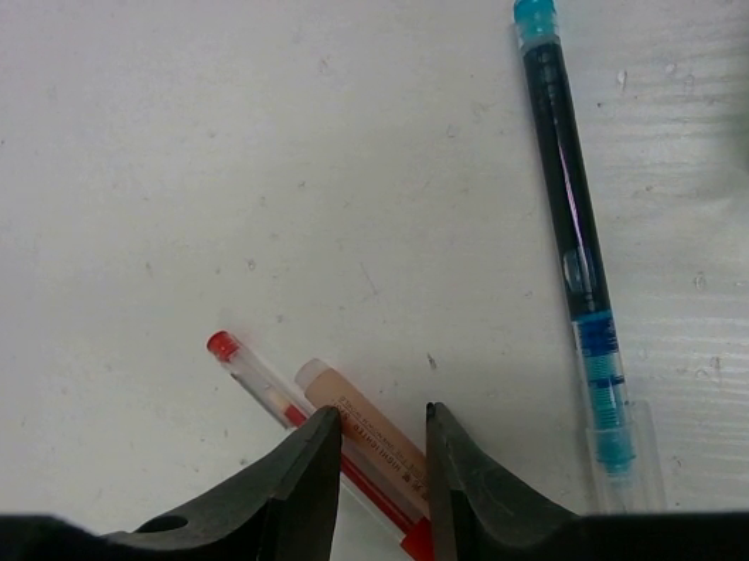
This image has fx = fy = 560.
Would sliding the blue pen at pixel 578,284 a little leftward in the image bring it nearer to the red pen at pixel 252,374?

yes

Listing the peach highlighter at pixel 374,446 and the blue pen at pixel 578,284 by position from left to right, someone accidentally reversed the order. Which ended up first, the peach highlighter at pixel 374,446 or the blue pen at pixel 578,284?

the blue pen

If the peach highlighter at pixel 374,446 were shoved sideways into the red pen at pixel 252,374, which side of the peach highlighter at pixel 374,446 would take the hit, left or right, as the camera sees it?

left

